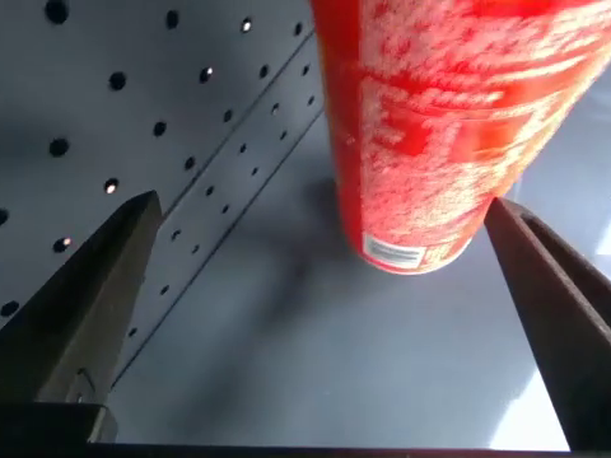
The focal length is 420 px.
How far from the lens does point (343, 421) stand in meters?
0.186

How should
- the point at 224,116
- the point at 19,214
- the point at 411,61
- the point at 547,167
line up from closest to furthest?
the point at 411,61 → the point at 19,214 → the point at 224,116 → the point at 547,167

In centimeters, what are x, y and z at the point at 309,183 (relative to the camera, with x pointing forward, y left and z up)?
(22.5, -0.2, 2.4)

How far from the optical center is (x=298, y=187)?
22.5 cm

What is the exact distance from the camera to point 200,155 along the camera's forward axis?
0.167m

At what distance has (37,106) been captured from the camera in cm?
10.2

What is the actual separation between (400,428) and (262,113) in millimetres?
151

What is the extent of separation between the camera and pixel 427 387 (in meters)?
0.188

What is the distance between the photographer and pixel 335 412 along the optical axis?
188 millimetres

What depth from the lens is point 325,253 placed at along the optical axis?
21.2 cm

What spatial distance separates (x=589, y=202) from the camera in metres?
0.208

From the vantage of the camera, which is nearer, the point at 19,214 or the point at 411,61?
the point at 411,61

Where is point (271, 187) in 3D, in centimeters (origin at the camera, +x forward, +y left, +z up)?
(22.6, 1.9, 2.2)

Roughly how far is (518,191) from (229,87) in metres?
0.149

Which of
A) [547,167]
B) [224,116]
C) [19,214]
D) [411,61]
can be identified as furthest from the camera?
[547,167]

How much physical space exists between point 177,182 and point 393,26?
118 mm

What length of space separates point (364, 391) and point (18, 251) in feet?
0.483

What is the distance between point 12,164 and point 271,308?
0.427ft

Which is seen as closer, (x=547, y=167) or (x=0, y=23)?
(x=0, y=23)

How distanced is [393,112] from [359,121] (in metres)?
0.012

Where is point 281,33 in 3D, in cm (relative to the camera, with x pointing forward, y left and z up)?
(17.1, 1.0, 8.0)

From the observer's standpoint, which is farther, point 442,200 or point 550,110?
point 442,200

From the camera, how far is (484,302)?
0.646ft
